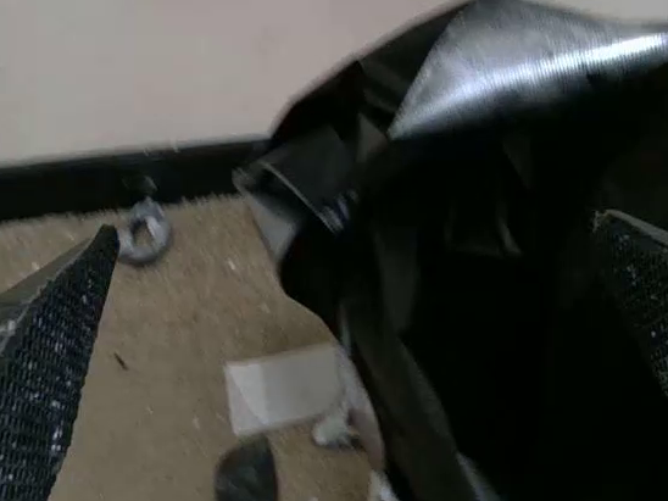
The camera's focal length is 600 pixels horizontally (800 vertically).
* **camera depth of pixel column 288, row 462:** 48.0 centimeters.
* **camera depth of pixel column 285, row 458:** 48.2 centimeters.
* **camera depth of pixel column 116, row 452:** 46.7 centimeters.
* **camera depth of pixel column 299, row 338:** 54.2 centimeters.
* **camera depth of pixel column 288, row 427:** 49.6 centimeters.
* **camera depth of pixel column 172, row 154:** 58.1 centimeters.
